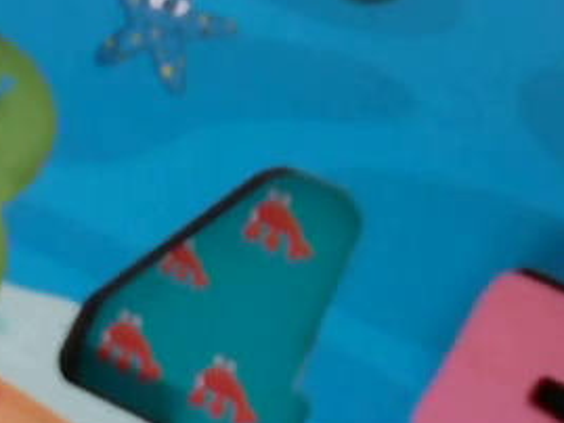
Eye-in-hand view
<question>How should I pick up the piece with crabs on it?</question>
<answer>Grip it gently by opposite edges and lift it straight up.</answer>
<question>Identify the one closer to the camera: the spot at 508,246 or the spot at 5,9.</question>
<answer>spot at 508,246</answer>
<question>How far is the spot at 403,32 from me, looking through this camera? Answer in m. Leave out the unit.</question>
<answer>0.146</answer>
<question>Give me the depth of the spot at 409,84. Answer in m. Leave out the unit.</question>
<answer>0.146</answer>
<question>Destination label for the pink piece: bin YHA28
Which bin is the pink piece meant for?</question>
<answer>The pink piece should go in bin YHA28.</answer>
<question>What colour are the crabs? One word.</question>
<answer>Red</answer>
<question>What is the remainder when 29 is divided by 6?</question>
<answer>The remainder is 5.</answer>
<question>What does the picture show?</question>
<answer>A blurry close-up shows a teal piece decorated with crabs, with parts of a pink piece and a green shape nearby, on a mostly blue surface with a starfish.</answer>
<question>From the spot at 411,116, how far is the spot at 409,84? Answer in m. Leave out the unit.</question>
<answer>0.004</answer>
